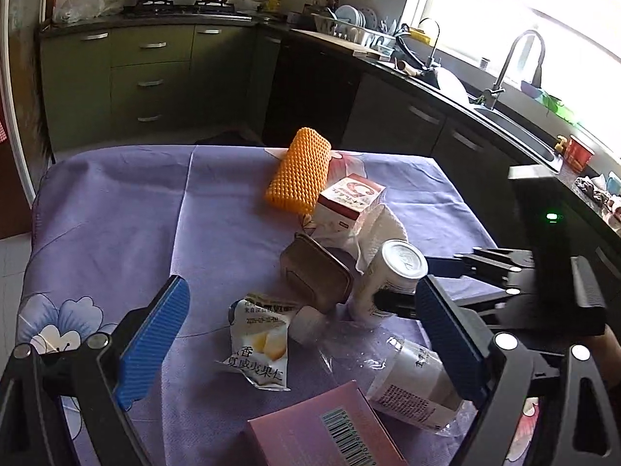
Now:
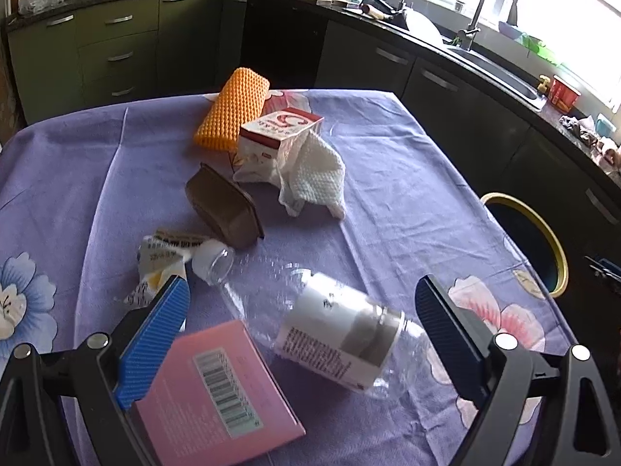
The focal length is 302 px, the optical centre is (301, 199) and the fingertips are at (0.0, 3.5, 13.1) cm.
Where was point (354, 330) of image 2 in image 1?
[439, 383]
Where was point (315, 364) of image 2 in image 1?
[404, 412]
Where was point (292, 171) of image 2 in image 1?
[366, 241]
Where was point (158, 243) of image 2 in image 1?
[255, 307]
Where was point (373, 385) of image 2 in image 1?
[446, 426]
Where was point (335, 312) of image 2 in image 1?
[425, 370]
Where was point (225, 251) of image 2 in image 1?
[317, 316]
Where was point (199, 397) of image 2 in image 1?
[327, 449]
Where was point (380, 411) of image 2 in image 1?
[441, 447]
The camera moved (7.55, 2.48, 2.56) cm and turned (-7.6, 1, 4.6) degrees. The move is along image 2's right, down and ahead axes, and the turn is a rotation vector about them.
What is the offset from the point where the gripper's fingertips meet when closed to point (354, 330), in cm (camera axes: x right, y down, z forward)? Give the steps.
Same point in image 1: (439, 383)
Lens distortion: too large to triangulate
Depth by eye ≈ 16.5 cm
Right of the camera ≈ 3.2 cm
Down from the camera ≈ 7.8 cm
From the fingertips = (right, down, depth) − fingertips = (3.2, 7.8, 16.5) − (0.0, 3.5, 13.1) = (3.2, 4.3, 3.4) cm
Between the fingers? no
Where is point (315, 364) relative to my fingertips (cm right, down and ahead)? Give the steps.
Same point in image 1: (404, 412)
Lens distortion: too large to triangulate
Depth by eye ≈ 16.7 cm
Right of the camera ≈ 0.9 cm
Down from the camera ≈ 10.3 cm
From the fingertips = (right, down, depth) − fingertips = (0.9, 10.3, 16.7) − (0.0, 3.5, 13.1) = (0.9, 6.8, 3.6) cm
Between the fingers? no
